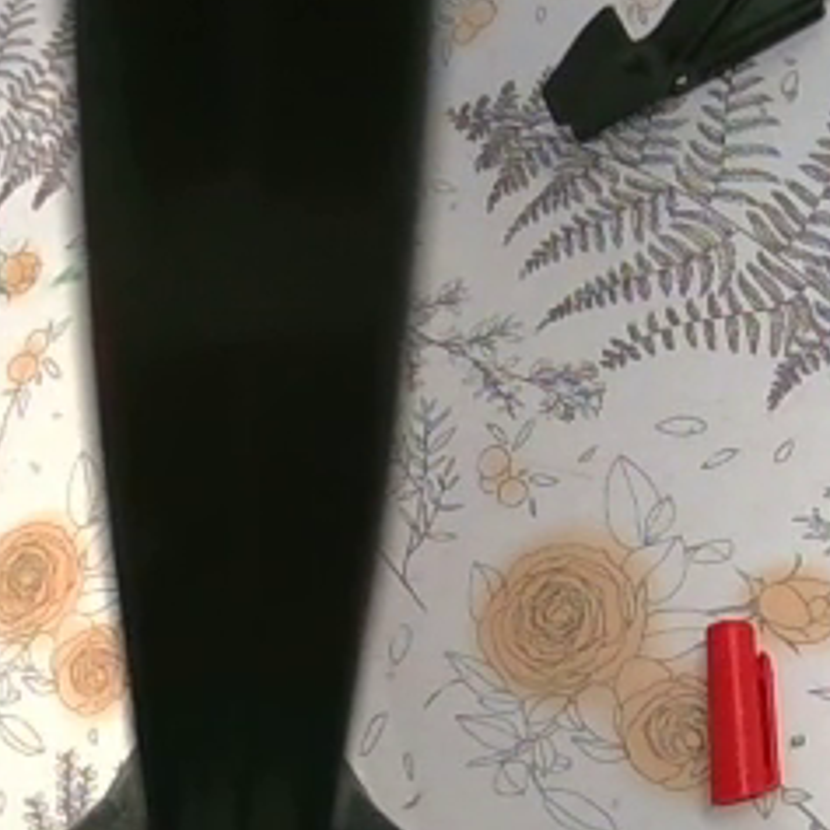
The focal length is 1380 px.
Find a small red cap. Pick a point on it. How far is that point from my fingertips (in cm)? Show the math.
Where the fingertips would meet: pixel (247, 725), depth ≈ 14.9 cm
Small red cap: pixel (744, 726), depth ≈ 30.8 cm
Forward = object depth − fingertip depth = 30.8 − 14.9 = 15.9 cm
Right of the fingertips ≈ 11.0 cm
Down from the fingertips ≈ 2.1 cm
Straight-line distance = √(forward² + right² + down²) = √(15.9² + 11.0² + 2.1²) = 19.4 cm
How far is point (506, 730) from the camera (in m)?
0.34
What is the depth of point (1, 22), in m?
0.53
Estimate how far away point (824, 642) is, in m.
0.31
